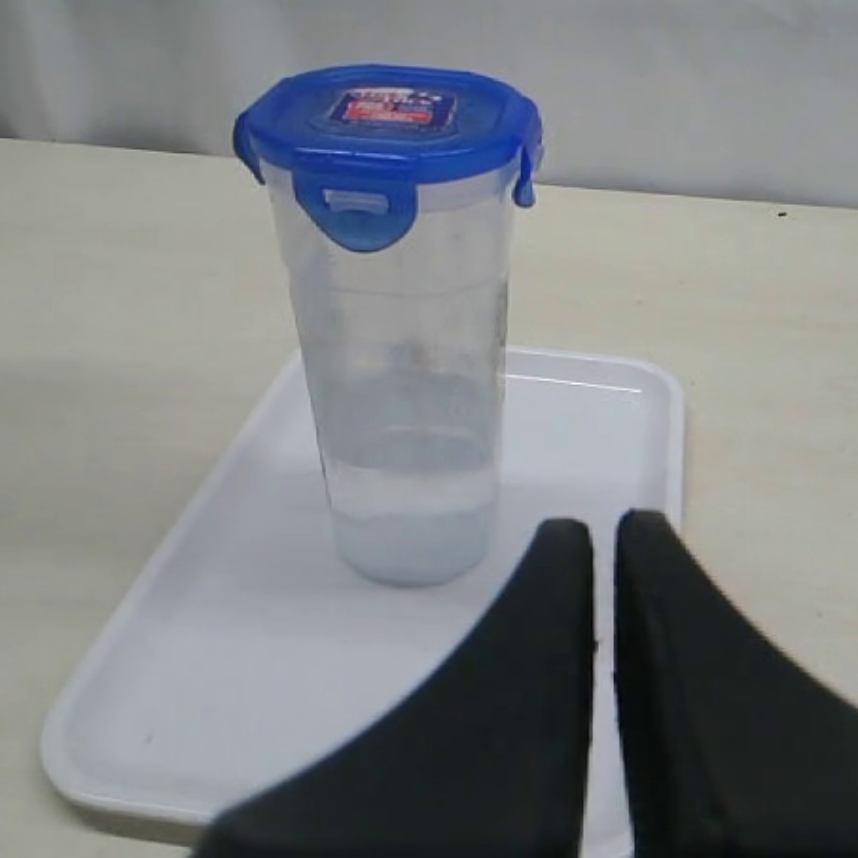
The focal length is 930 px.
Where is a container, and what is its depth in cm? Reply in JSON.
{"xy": [398, 167], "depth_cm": 25.5}
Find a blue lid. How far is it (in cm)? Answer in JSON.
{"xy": [381, 129], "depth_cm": 27.1}
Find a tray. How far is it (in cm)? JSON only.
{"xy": [250, 654], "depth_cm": 34.5}
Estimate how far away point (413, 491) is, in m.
0.35
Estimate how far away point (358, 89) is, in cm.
29.8
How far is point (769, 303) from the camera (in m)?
0.59
